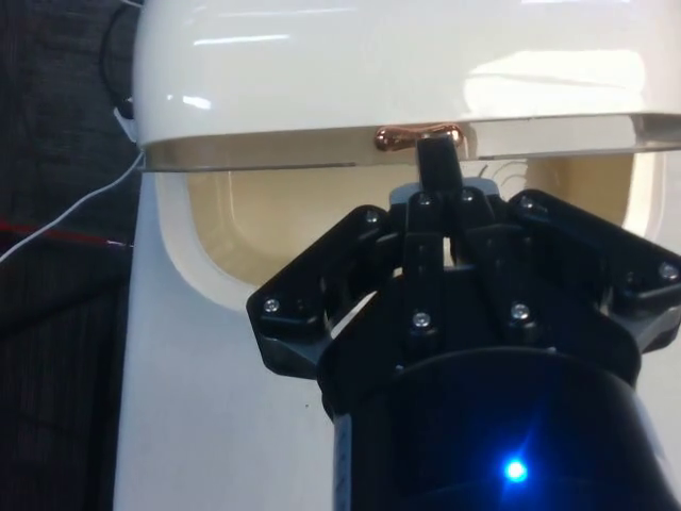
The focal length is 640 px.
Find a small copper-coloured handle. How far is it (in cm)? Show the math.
Location: (391, 138)
Opposite edges: (374, 139), (463, 135)
Size in pixels = √((463 − 374)² + (139 − 135)²) = 89 px
True size ≈ 4.3 cm
Distance = focal length × true size ÷ size in pixels = 640 × 4.3 ÷ 89 = 30.9 cm
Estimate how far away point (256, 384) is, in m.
0.631
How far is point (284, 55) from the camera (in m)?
0.327
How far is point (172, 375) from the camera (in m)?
0.637
